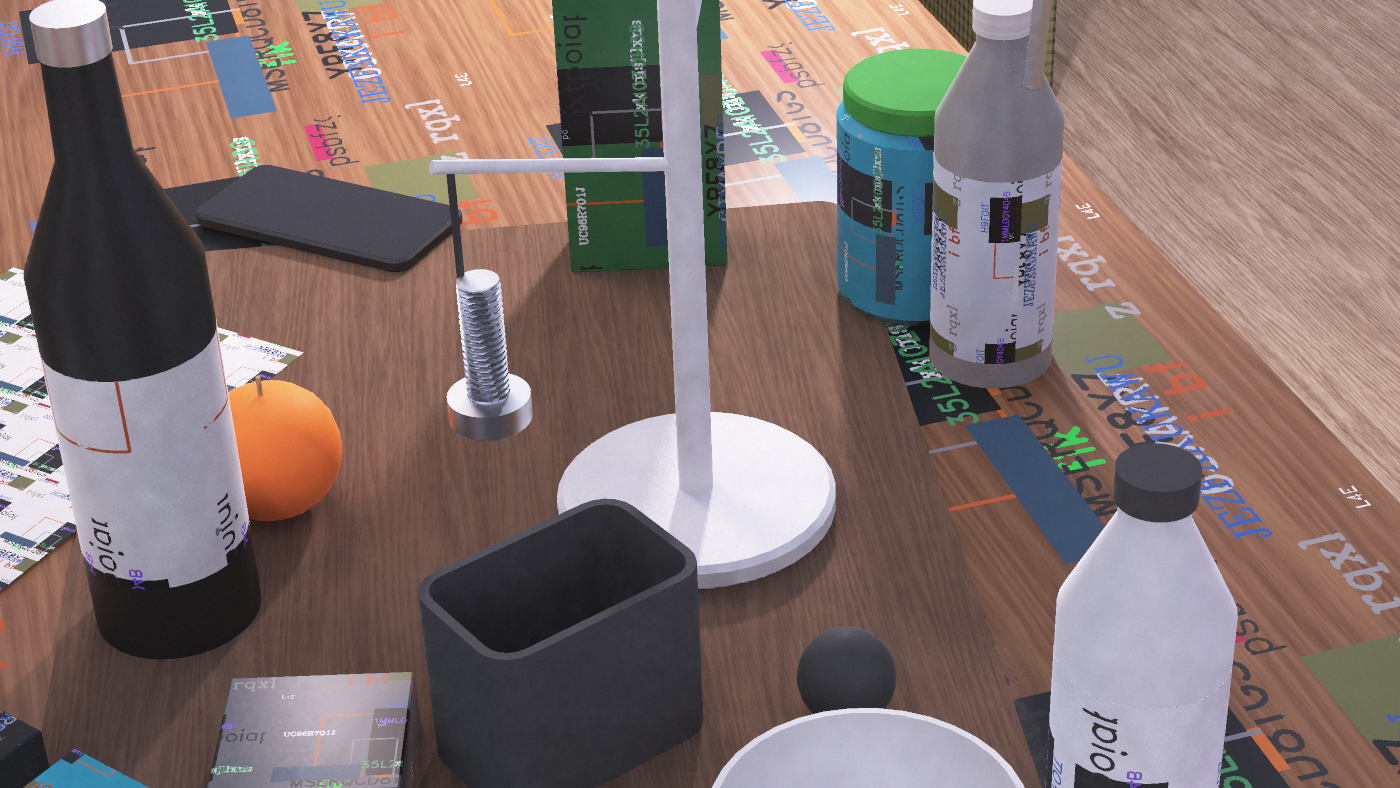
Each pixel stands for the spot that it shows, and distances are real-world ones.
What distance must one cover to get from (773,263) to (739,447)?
207 mm

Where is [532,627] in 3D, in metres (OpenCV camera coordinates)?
(-0.073, 0.101, 1.058)

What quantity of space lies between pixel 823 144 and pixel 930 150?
25.6cm

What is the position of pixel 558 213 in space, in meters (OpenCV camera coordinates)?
(-0.084, -0.107, 1.452)

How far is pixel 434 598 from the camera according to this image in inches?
39.86

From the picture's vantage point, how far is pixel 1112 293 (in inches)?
53.30

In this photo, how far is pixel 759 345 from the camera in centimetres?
131.7

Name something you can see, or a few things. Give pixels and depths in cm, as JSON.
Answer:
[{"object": "bottle", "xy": [133, 368], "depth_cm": 102.4}, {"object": "phone", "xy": [329, 217], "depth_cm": 143.6}]

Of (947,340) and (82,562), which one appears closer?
(82,562)

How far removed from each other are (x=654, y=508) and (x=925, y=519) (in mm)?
131

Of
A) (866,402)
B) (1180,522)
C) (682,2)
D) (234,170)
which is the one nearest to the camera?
(1180,522)

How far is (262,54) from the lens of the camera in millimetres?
1654

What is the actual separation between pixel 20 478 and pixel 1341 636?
2.131 feet

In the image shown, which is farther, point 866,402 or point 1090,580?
point 866,402

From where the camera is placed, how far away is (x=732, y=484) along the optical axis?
3.885 feet

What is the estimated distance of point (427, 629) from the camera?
3.289 ft

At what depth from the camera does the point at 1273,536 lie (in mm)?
1161

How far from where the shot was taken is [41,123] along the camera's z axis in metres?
1.58
